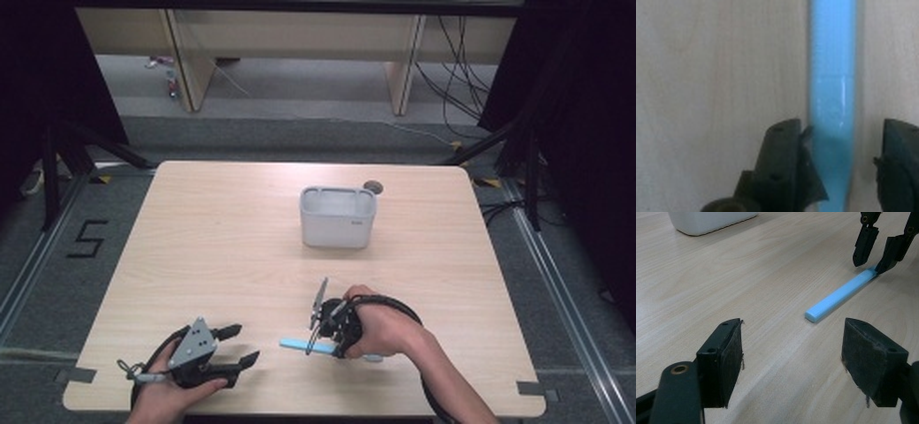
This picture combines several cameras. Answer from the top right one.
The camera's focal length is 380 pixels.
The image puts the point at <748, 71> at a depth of 0.12m.
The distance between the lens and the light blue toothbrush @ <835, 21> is 0.11m.
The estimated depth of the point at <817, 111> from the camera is 0.12m.
